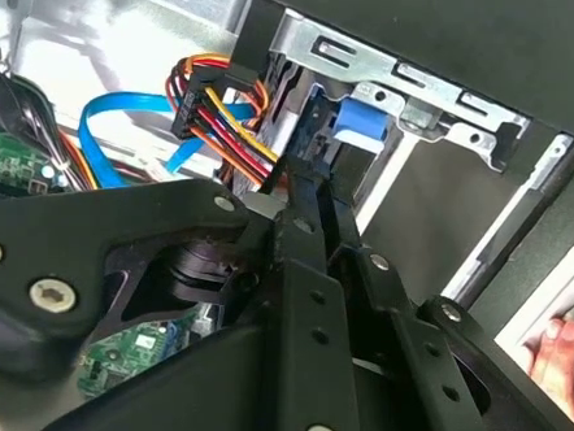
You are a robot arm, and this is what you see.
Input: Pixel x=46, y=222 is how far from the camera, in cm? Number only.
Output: 7.9
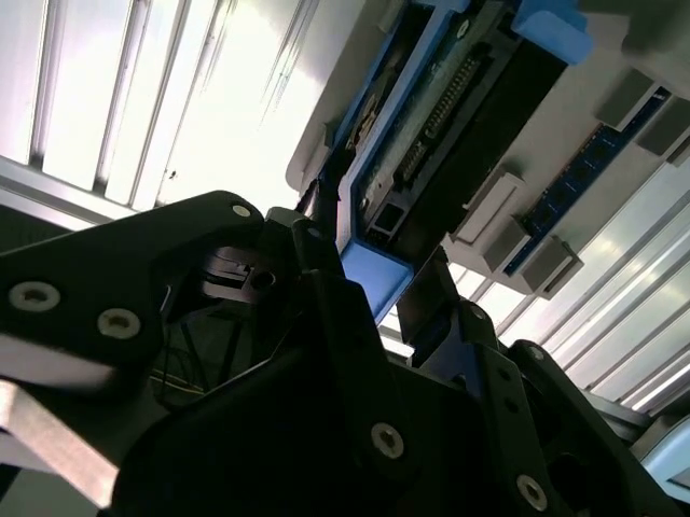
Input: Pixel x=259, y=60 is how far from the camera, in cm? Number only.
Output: 24.4
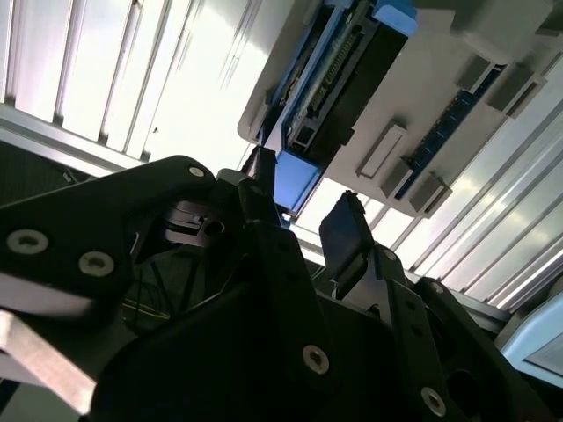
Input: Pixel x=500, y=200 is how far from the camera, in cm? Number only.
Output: 36.2
